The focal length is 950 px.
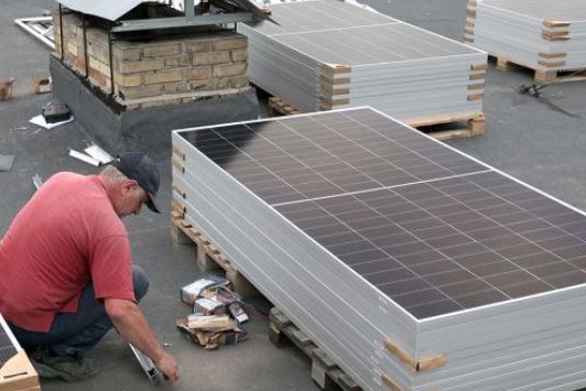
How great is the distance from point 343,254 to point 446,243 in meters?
0.72

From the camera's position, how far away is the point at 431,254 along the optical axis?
5962 mm

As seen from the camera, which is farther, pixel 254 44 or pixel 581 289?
pixel 254 44

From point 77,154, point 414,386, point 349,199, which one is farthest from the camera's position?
point 77,154

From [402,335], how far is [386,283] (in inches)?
15.6

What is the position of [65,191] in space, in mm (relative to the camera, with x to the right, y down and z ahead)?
(-1321, -27, 5398)

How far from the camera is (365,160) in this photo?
24.8ft

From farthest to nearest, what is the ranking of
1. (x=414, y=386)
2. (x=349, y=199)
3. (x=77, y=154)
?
1. (x=77, y=154)
2. (x=349, y=199)
3. (x=414, y=386)

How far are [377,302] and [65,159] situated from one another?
5.51 m

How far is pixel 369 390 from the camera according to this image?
561 centimetres

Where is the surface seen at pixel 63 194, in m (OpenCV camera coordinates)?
(-1.33, -0.01, 5.39)

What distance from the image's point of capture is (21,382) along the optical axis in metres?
4.35

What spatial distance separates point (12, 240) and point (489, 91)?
28.4 feet

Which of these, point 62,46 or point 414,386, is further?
point 62,46

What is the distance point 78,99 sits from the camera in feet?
35.0

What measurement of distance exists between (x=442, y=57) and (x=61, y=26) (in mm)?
4434

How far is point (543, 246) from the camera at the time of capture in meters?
6.14

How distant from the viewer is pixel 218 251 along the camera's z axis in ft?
24.4

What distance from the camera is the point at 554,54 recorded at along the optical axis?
1322 centimetres

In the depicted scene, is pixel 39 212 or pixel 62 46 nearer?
pixel 39 212

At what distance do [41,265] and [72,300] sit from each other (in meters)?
0.36

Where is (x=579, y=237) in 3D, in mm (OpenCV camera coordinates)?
(1818, 271, 6262)

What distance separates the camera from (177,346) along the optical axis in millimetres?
6611
